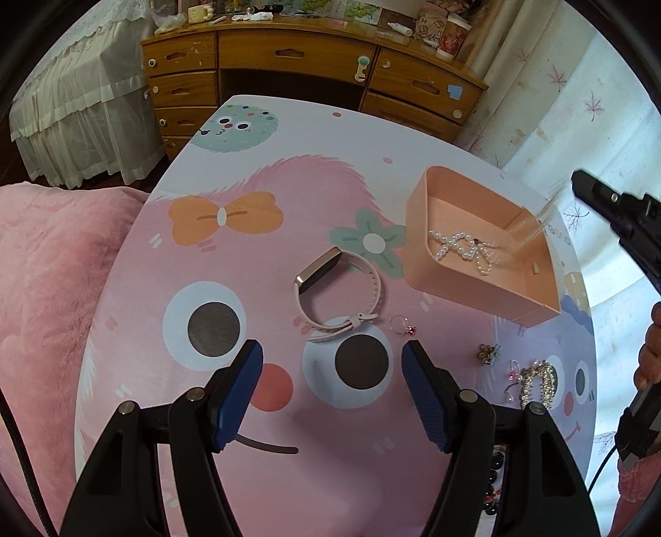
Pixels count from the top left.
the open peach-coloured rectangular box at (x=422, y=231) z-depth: 0.19 metres
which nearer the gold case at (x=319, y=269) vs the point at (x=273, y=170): The gold case at (x=319, y=269)
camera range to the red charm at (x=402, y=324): 0.20 metres
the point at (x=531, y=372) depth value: 0.19 metres
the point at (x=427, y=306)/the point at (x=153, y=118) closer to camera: The point at (x=427, y=306)
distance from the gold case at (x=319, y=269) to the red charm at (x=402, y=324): 0.08 metres
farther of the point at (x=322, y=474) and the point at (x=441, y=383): The point at (x=322, y=474)
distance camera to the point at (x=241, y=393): 0.08 metres
